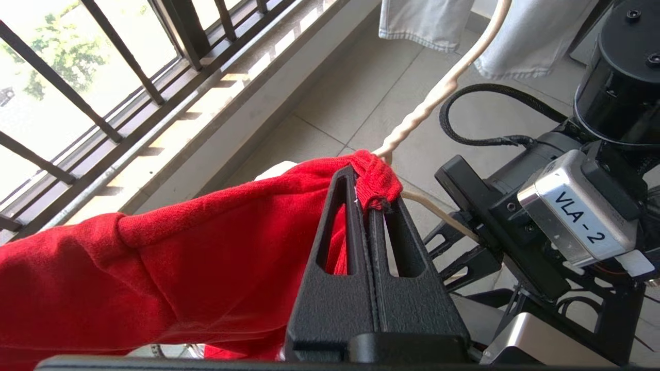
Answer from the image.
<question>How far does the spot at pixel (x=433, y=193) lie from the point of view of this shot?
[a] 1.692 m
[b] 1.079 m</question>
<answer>b</answer>
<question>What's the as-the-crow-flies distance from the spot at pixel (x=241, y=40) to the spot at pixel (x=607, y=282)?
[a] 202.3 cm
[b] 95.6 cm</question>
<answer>b</answer>
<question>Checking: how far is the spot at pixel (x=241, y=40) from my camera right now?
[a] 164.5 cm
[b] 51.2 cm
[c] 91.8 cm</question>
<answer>c</answer>
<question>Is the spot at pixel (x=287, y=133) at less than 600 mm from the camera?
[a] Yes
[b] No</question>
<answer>b</answer>
